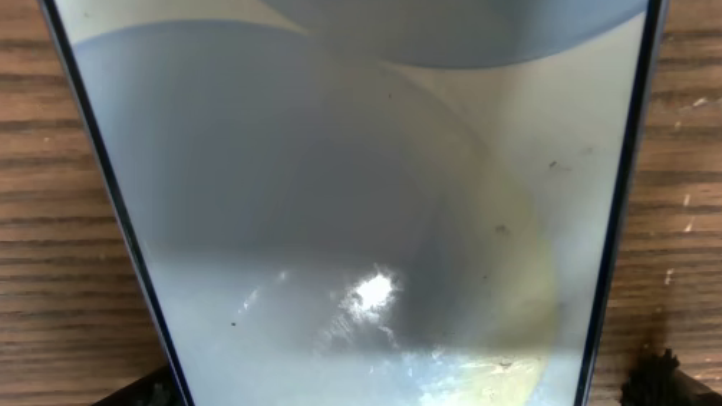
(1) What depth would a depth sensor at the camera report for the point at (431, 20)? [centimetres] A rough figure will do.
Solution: Roughly 6 centimetres from the viewpoint.
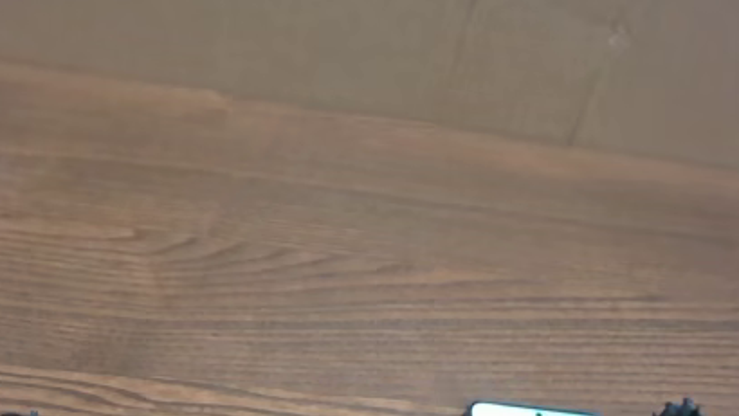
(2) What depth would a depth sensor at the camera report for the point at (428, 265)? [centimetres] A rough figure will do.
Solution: Roughly 40 centimetres from the viewpoint.
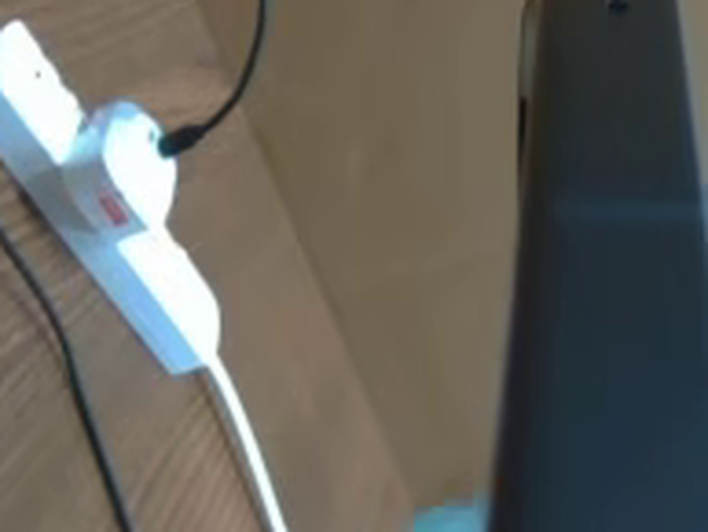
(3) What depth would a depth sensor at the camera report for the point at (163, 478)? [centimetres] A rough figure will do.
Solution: Roughly 64 centimetres from the viewpoint.
